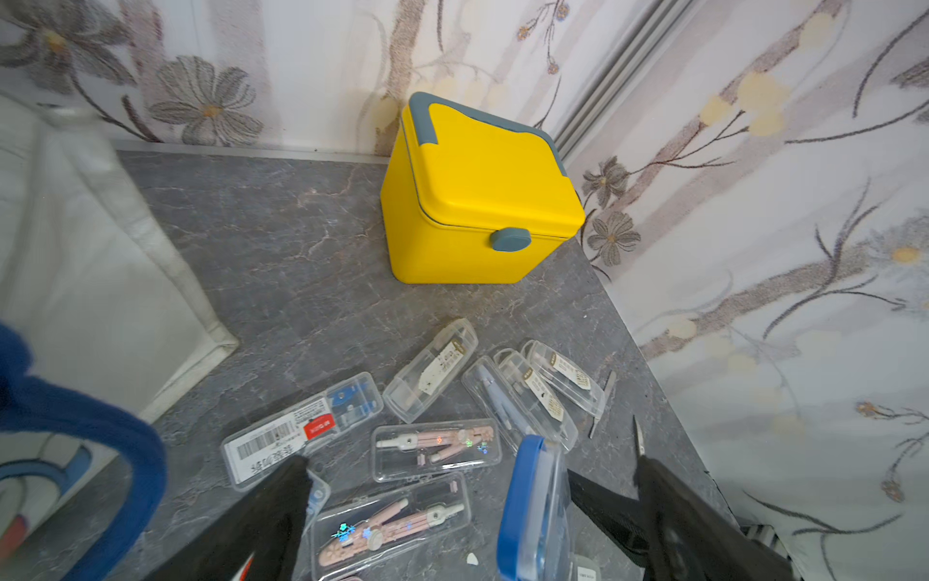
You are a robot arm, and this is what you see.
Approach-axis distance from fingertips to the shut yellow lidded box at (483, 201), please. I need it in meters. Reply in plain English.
The gripper's remaining advance to be level with the shut yellow lidded box at (483, 201) is 0.249 meters.
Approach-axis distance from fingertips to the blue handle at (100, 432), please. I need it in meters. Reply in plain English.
The gripper's remaining advance to be level with the blue handle at (100, 432) is 0.024 meters.
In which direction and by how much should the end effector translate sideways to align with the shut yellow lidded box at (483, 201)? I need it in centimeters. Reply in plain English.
Relative to the jaws, the side-to-side position of the shut yellow lidded box at (483, 201) is 1.0 centimeters right.
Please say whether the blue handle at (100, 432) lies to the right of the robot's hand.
no
